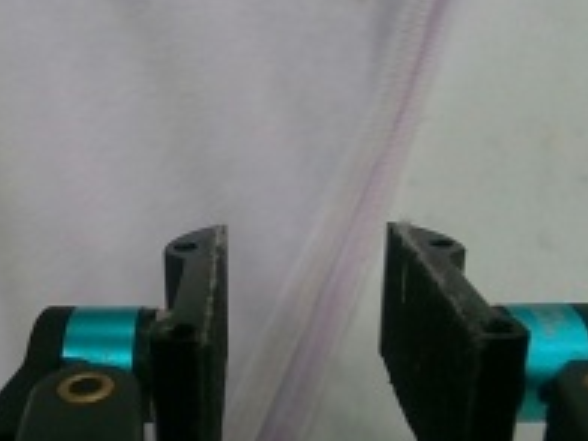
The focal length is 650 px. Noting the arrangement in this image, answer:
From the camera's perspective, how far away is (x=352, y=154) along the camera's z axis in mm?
160

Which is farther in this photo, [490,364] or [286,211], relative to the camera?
[286,211]

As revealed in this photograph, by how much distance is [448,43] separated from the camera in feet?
0.601

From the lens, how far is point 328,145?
162mm

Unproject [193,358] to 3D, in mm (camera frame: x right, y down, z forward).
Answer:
(-12, 16, 74)

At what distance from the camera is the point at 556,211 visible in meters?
0.150

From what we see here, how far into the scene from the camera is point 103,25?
0.191 metres

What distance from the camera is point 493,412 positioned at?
0.073 m

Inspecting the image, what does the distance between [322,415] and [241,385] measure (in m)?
0.017

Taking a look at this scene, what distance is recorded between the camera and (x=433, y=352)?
0.084m

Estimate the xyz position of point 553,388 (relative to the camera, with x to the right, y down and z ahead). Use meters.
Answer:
(0.028, 0.018, 0.072)

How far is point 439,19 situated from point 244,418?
0.413 feet

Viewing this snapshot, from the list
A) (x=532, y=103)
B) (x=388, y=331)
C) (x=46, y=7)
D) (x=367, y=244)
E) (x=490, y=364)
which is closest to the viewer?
(x=490, y=364)

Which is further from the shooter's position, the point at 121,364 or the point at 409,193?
the point at 409,193

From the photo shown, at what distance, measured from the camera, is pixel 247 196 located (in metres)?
0.153

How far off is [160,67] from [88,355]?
11.7 cm

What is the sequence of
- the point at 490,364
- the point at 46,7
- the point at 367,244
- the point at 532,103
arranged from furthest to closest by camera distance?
the point at 46,7 > the point at 532,103 > the point at 367,244 > the point at 490,364

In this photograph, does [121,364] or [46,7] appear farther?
[46,7]

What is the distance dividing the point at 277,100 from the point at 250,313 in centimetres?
6.3

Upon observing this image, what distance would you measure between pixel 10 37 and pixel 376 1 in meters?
0.108

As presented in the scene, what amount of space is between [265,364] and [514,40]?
4.53 inches

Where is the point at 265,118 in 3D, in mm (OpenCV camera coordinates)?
(-8, -26, 168)

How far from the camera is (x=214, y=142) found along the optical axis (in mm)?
163
